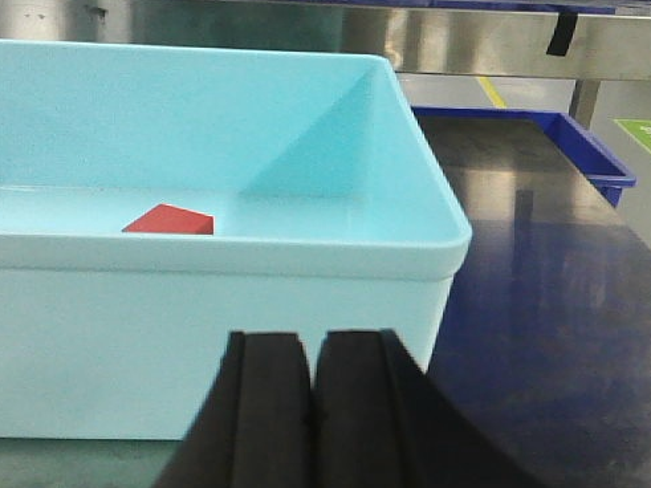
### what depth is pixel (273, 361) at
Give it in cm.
10.3

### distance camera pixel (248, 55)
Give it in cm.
40.4

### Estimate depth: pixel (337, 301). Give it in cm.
23.5

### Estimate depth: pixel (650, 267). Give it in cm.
40.7

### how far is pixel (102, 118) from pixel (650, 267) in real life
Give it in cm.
35.6

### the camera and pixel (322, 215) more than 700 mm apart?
No.

